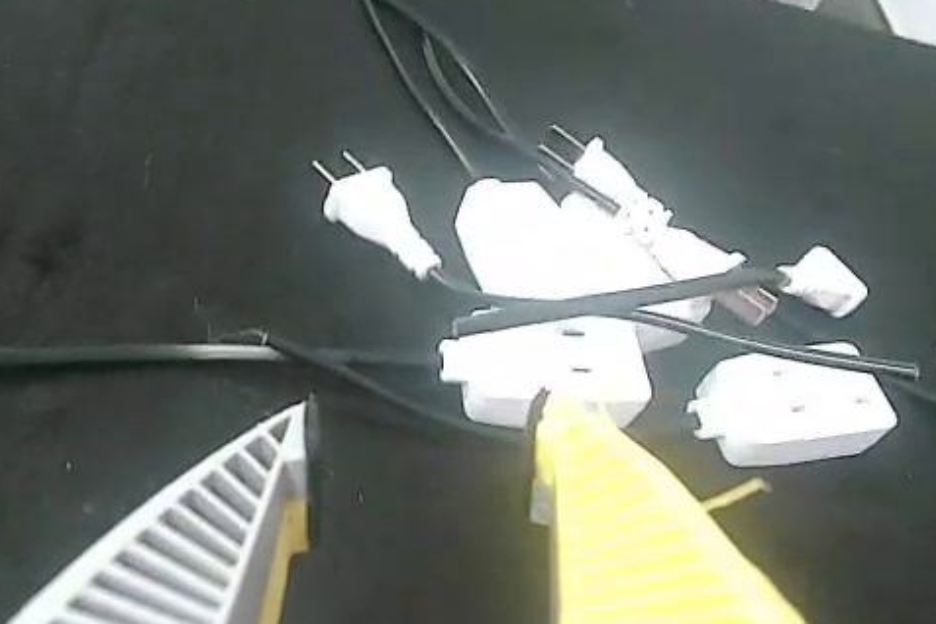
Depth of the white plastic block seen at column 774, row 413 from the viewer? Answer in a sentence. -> The white plastic block seen at column 774, row 413 sits about 25.0cm away.
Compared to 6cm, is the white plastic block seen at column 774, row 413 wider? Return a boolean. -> False
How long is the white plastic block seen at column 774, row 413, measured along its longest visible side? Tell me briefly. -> Estimated 5.7cm.
